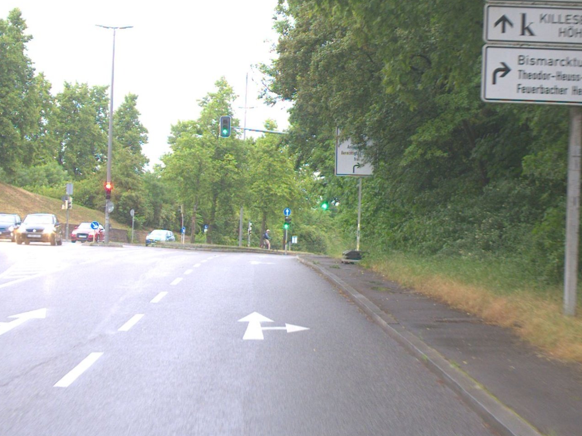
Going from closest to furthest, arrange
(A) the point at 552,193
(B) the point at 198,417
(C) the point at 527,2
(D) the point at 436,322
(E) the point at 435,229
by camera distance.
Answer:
1. (B) the point at 198,417
2. (C) the point at 527,2
3. (D) the point at 436,322
4. (A) the point at 552,193
5. (E) the point at 435,229

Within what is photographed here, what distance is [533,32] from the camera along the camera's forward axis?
57.7 ft

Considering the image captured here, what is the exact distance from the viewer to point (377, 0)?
19306mm

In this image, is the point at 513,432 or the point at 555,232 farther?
the point at 555,232

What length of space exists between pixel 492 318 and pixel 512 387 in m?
7.84

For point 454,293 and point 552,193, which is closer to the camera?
point 454,293

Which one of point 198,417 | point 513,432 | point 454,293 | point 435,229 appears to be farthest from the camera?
point 435,229

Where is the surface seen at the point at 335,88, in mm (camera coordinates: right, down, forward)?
(921, -2660, 32215)

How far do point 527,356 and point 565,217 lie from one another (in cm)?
1117

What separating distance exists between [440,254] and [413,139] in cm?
438

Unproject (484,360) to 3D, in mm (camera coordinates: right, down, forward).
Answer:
(1782, 1307, 14443)

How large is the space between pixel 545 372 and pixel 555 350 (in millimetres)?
1953

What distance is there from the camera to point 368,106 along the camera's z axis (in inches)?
1237

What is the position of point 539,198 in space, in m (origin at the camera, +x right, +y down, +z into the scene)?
(4.86, -0.38, 30.59)

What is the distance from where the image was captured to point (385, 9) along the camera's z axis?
1892 centimetres

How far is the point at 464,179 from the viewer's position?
37704 mm

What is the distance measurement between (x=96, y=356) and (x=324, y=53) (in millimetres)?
18611

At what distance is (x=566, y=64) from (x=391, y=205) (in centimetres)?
2614

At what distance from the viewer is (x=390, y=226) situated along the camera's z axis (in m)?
45.5

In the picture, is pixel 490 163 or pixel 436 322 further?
pixel 490 163

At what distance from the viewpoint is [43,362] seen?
48.8ft

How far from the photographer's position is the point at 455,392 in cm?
1268

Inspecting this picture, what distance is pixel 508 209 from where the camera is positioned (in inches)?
1249
